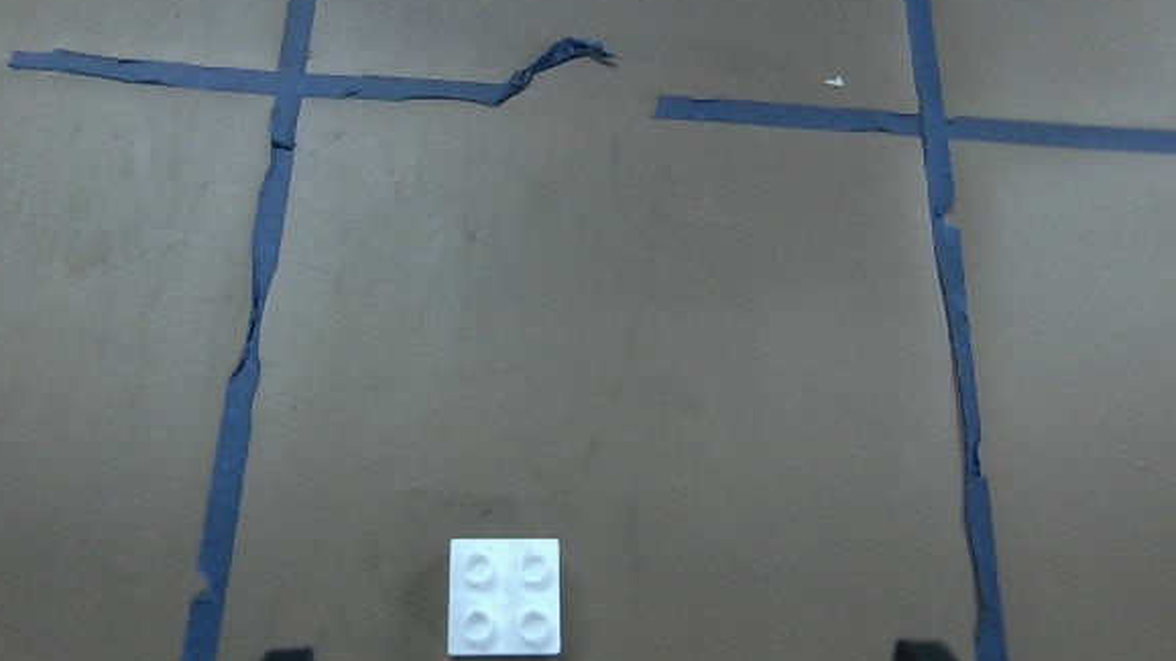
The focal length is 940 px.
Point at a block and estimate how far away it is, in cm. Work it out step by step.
Pixel: (505, 580)
Edges: (504, 539), (504, 655)
Apparent span = 655 − 539 = 116 px
Physical span ≈ 3.2 cm
Depth = focal length × physical span ÷ apparent span = 940 × 3.2 ÷ 116 = 25.9 cm
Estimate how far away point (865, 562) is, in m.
0.295
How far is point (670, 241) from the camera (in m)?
0.330
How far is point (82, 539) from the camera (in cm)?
28.7
